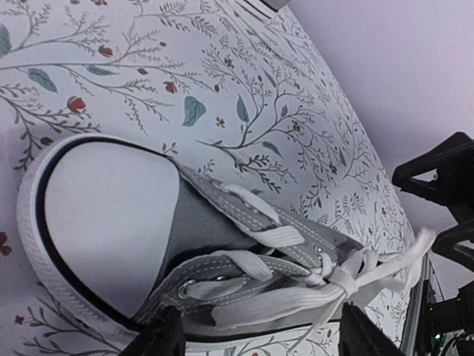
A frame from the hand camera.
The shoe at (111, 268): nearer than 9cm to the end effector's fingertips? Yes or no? Yes
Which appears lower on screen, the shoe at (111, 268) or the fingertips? The fingertips
